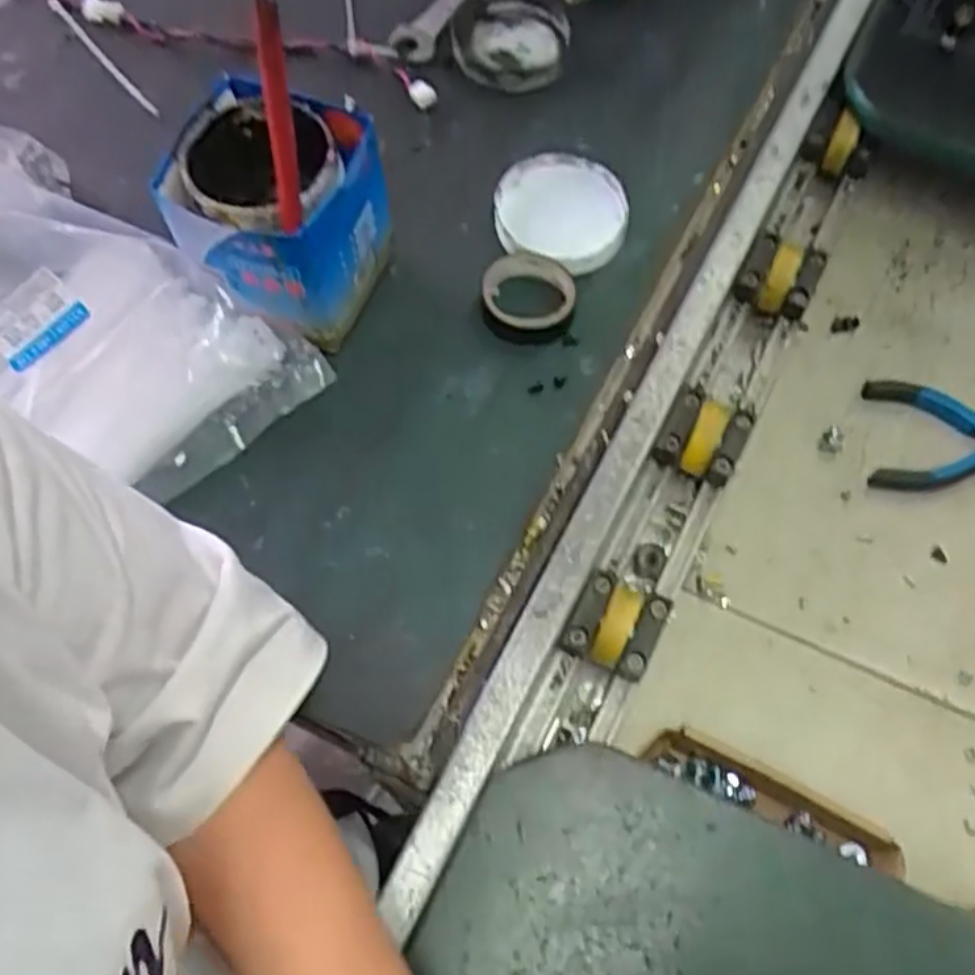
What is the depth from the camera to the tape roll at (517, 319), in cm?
54.6
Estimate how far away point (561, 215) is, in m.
0.562
